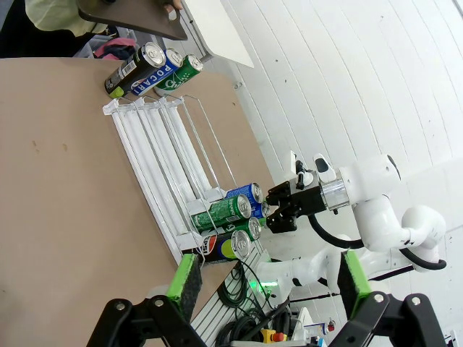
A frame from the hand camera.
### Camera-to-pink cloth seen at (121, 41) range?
~1.530 m.

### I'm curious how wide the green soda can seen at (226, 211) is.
~0.046 m.

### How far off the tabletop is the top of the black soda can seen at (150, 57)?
~0.141 m.

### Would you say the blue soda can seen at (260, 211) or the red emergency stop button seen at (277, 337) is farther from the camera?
The red emergency stop button.

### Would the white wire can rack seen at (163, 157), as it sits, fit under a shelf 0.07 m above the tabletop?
Yes.

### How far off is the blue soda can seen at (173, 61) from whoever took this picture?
~0.512 m.

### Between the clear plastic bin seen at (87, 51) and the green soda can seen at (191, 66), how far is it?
~1.264 m.

